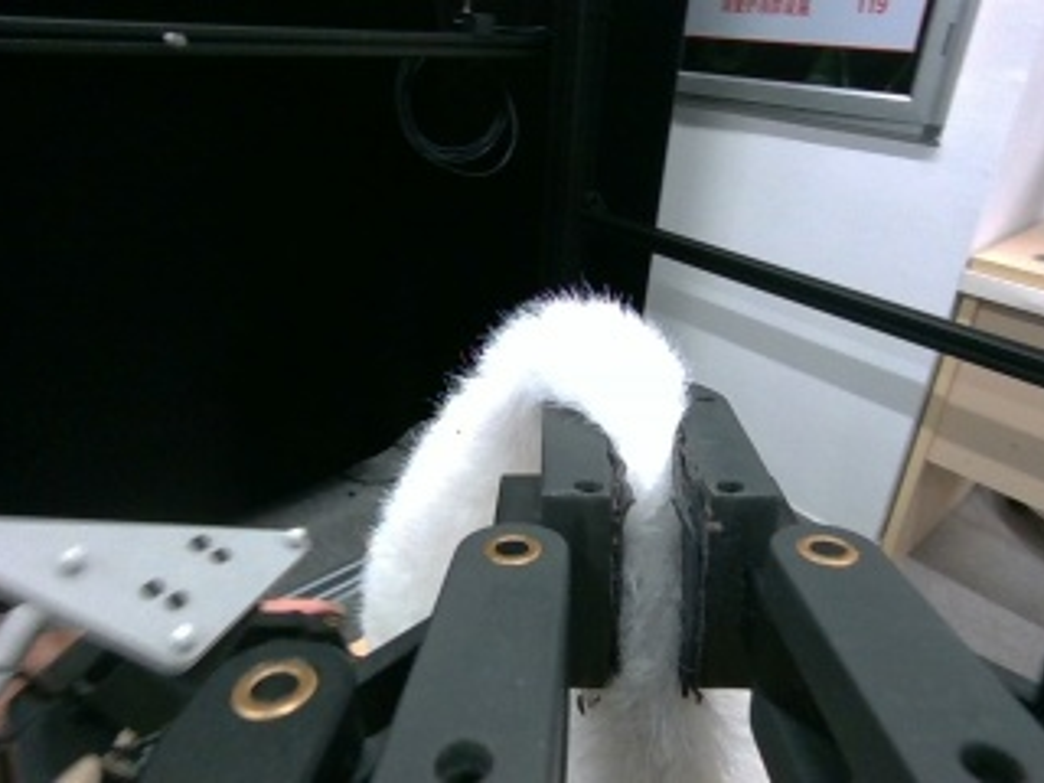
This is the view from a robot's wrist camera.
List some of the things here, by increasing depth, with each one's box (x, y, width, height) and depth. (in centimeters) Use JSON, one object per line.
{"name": "framed wall sign", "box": [679, 0, 296, 144], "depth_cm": 121.8}
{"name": "coiled black cable", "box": [395, 59, 127, 117], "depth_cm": 150.9}

